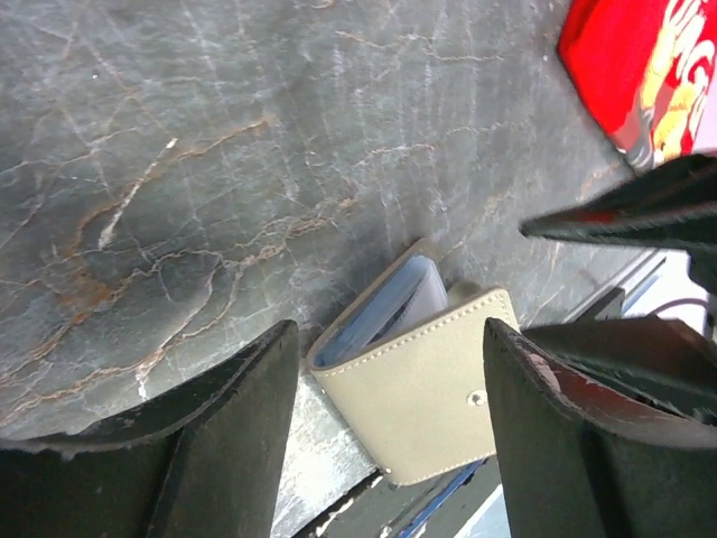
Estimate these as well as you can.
Question: Looking at this photo, what's the depth of the spot at pixel (649, 164)? Write numbers in words.
Answer: Thirty-nine centimetres

Question: Looking at this photo, what's the depth of the spot at pixel (71, 427)? Write numbers in words.
Answer: Thirteen centimetres

Question: Looking at this photo, what's the depth of the spot at pixel (145, 74)? Write numbers in words.
Answer: Twelve centimetres

Question: Looking at this photo, what's the depth of the spot at pixel (351, 447)? Write numbers in words.
Answer: Twenty-two centimetres

Question: Looking at this photo, what's the depth of the spot at pixel (480, 488)? Write numbers in words.
Answer: Thirty-four centimetres

Question: Looking at this photo, what's the depth of the spot at pixel (649, 53)? Write numbers in words.
Answer: Thirty-four centimetres

